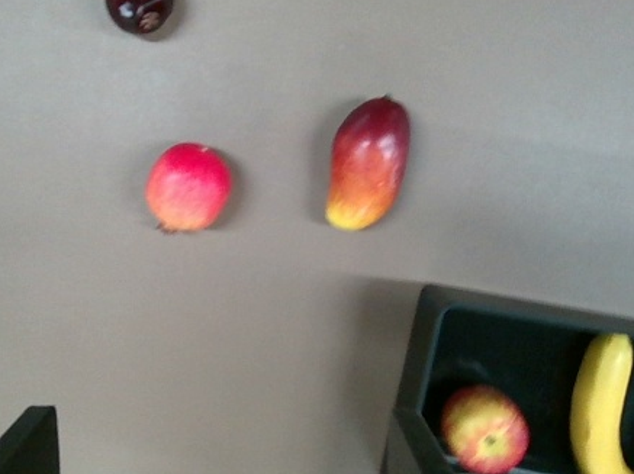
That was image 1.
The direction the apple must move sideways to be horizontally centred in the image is left.
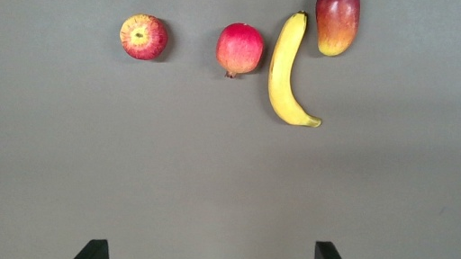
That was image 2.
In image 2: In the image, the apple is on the left.
